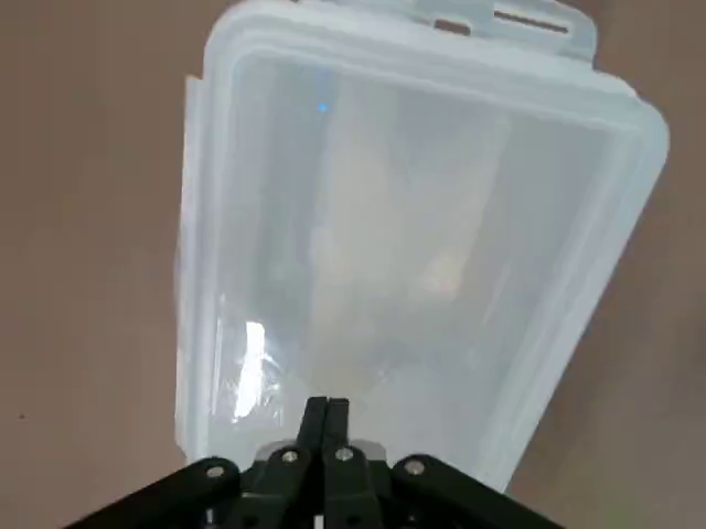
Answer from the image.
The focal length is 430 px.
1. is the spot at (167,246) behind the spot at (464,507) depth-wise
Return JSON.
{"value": true}
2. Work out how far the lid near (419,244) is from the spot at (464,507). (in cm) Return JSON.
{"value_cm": 18.8}
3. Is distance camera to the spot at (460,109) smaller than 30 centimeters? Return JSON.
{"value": true}
